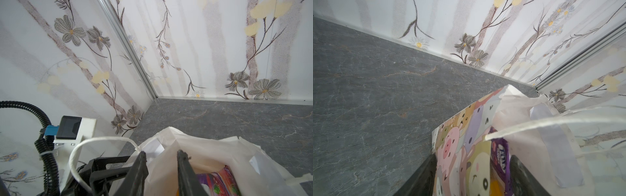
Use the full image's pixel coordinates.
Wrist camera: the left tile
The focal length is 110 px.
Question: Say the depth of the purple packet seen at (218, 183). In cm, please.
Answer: 19.8 cm.

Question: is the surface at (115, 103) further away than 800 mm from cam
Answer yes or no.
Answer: No.

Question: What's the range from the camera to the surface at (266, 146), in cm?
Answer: 34.9 cm.

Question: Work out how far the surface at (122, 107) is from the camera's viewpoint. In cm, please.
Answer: 63.1 cm.

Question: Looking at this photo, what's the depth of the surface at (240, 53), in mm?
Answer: 428 mm.

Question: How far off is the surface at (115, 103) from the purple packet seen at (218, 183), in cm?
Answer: 53.8 cm.

